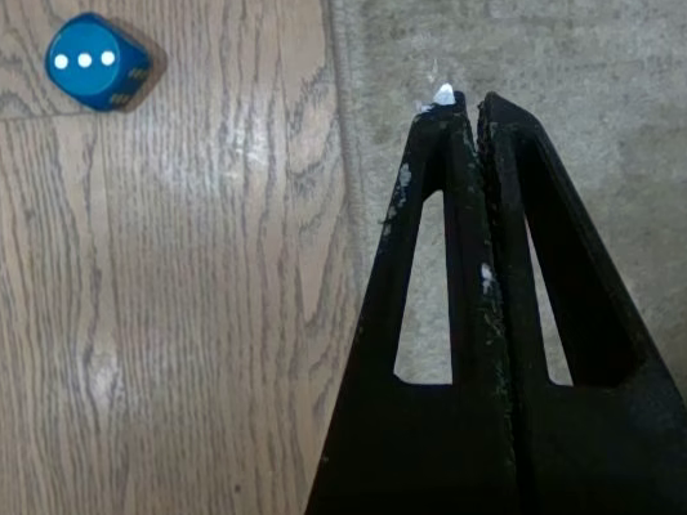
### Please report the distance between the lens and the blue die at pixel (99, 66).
20.3 in.

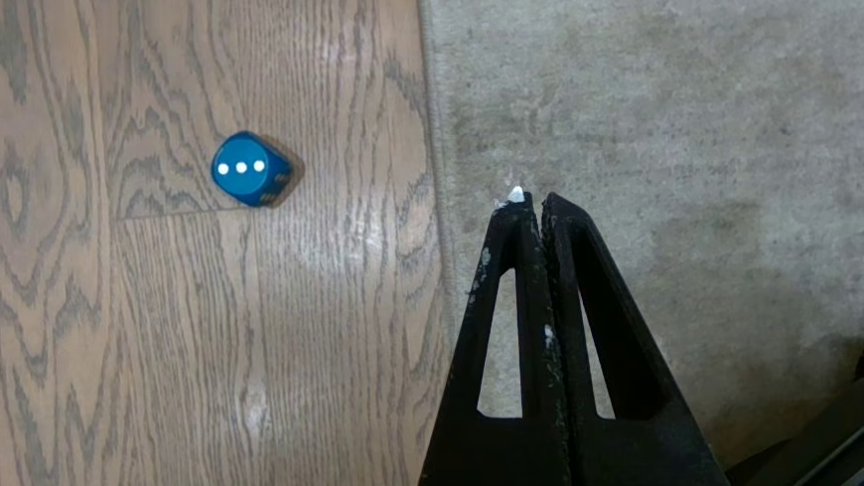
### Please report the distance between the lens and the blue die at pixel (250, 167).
20.4 in.

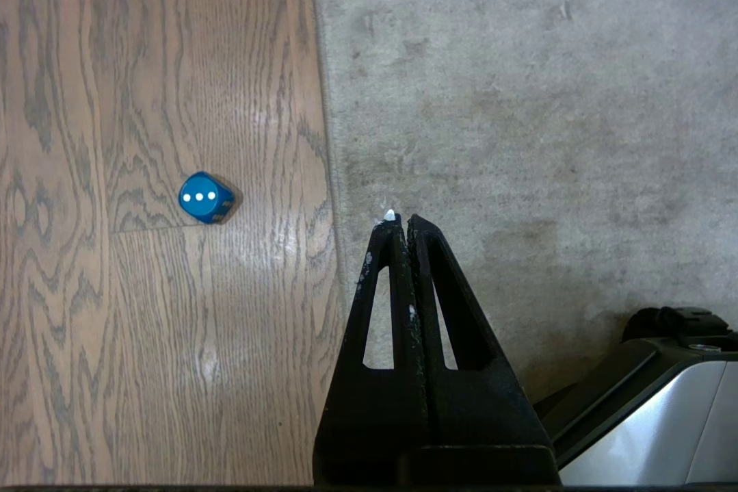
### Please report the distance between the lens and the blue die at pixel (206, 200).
20.4 in.

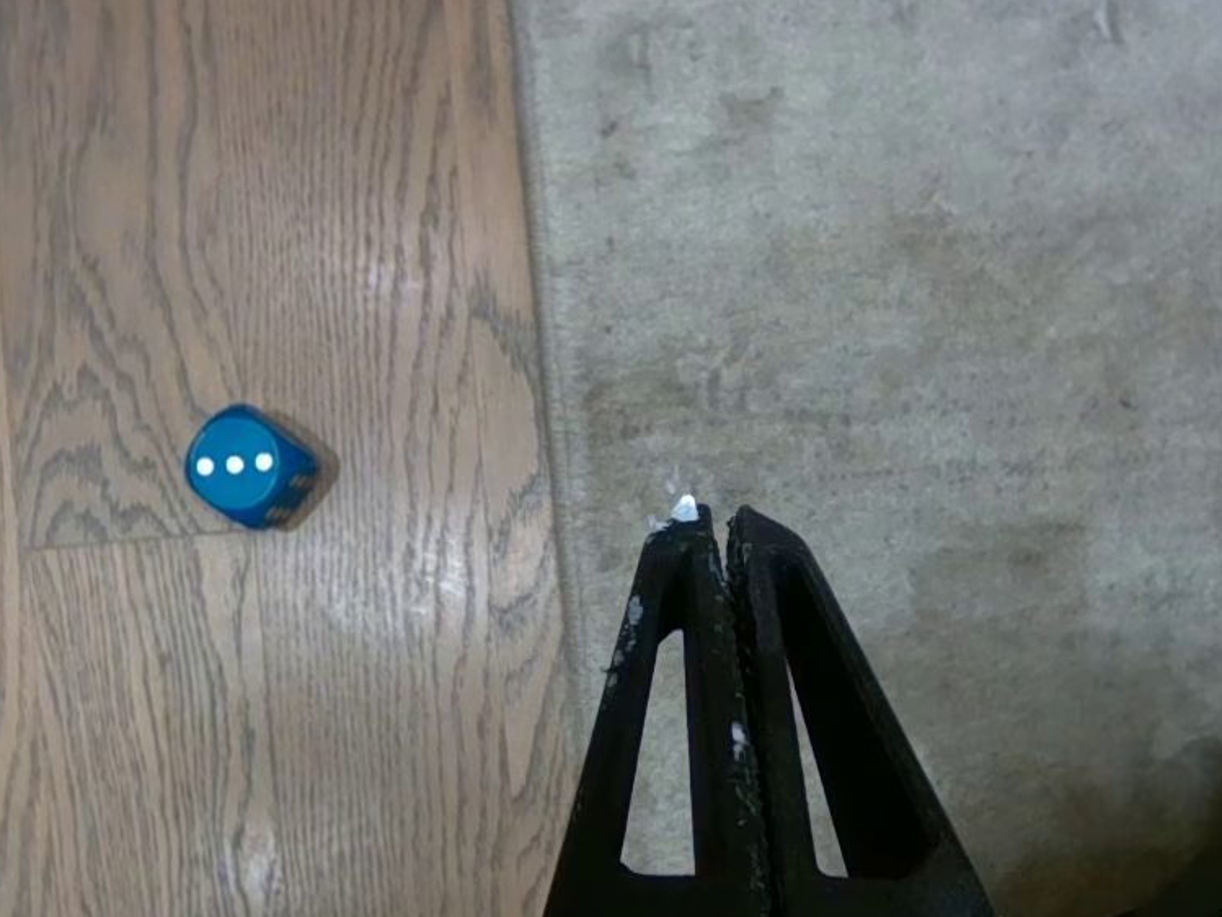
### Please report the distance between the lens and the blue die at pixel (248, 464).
20.4 in.

